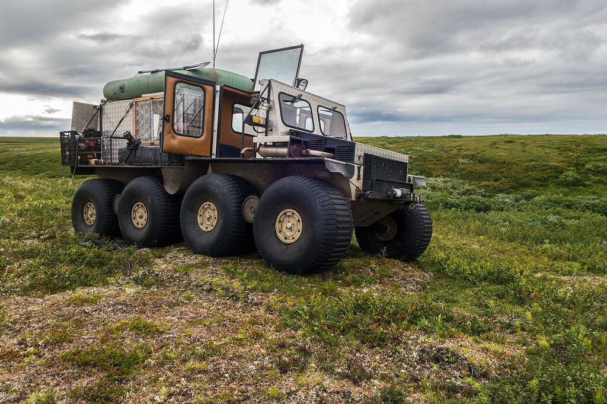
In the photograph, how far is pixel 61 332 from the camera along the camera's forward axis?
3.86m

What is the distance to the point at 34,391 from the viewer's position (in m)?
3.01

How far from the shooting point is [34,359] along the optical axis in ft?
11.3

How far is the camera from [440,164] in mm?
23750

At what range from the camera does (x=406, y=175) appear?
6.99 meters

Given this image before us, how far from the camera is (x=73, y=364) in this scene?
11.1 feet

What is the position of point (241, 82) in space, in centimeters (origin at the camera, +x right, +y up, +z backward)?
(-135, 259, -885)

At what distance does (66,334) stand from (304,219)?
3.01 m

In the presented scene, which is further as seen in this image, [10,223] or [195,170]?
[10,223]

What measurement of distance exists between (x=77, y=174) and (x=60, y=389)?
27.5ft

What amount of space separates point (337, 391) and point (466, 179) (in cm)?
1896

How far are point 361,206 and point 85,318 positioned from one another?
4.04m

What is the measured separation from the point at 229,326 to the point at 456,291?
3.40m

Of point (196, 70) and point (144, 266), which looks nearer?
point (144, 266)

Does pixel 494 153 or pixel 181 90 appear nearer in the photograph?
pixel 181 90

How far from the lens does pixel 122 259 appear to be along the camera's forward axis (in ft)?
21.9

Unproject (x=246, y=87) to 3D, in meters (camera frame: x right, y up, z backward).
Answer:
(-1.26, 2.52, -8.96)

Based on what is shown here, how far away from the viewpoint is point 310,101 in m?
7.53

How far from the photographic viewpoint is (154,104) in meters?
8.70

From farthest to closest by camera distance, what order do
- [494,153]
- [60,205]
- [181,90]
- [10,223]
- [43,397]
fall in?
1. [494,153]
2. [60,205]
3. [10,223]
4. [181,90]
5. [43,397]

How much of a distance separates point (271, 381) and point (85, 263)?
4.32 meters

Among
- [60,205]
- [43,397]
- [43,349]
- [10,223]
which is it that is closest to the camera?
[43,397]

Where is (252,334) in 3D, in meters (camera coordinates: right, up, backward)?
(-0.51, -1.32, -4.06)
